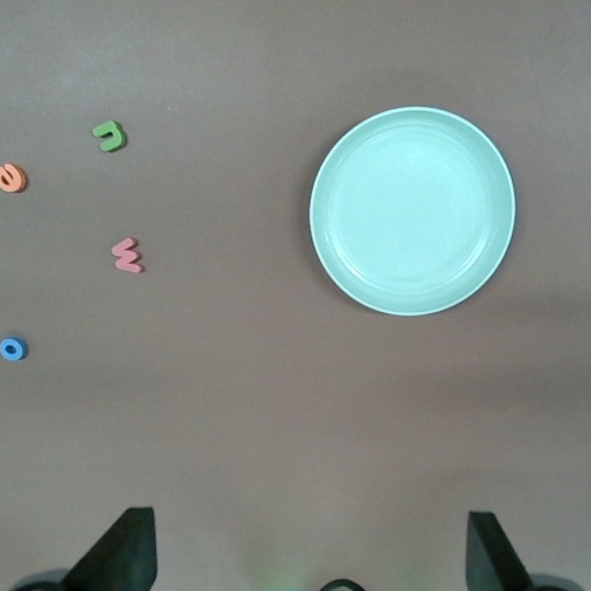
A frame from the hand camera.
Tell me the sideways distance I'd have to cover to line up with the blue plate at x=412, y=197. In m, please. 0.076 m to the right
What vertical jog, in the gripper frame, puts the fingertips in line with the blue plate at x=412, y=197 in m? 0.149 m up
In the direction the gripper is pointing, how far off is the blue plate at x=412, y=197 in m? 0.383 m
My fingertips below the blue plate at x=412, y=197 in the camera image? yes
